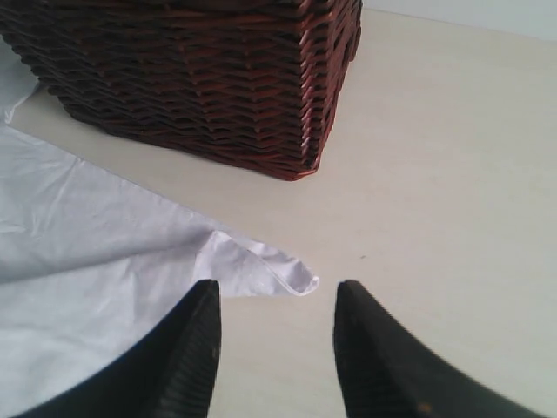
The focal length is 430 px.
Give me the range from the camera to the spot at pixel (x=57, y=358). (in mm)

373 mm, roughly.

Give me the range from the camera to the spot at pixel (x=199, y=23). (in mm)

258 mm, roughly.

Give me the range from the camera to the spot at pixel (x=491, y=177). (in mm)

419 mm, roughly.

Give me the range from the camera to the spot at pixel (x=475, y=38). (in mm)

491 mm, roughly.

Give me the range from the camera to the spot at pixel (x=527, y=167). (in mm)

420 mm, roughly.

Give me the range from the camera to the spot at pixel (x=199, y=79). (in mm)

315 mm, roughly.

